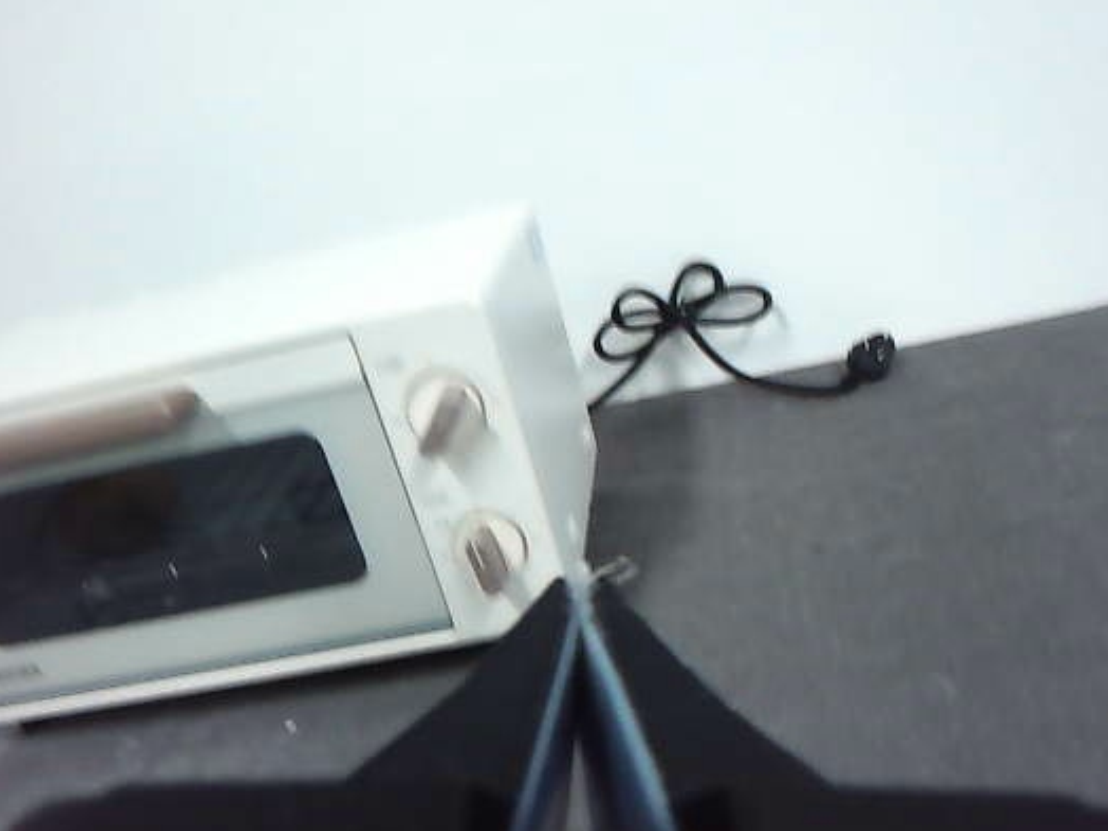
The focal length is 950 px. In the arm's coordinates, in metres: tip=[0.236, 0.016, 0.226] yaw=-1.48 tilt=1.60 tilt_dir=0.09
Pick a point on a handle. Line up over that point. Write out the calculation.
Handle: pixel (32, 440)
Where the gripper would land: below the picture
Error right in the picture ≈ -0.265 m
Error up in the picture ≈ 0.292 m
Picture right, in the arm's axes = (cos(yaw), sin(yaw)) = (cos(-1.48), sin(-1.48)) = (0.091, -0.996)
Picture up, in the arm's axes = (-sin(yaw), cos(yaw)) = (0.996, 0.091)
Move = error right · picture right + error up · picture up = -0.265 · (0.091, -0.996) + 0.292 · (0.996, 0.091) = (0.267, 0.291) m
Target = tip + move = (0.236, 0.016) + (0.267, 0.291) = (0.503, 0.307) m
Distance to move = √(0.267² + 0.291²) = 0.395 m
Lined up before moving (within 0.02 m)? 0.395 ≥ 0.02, so no
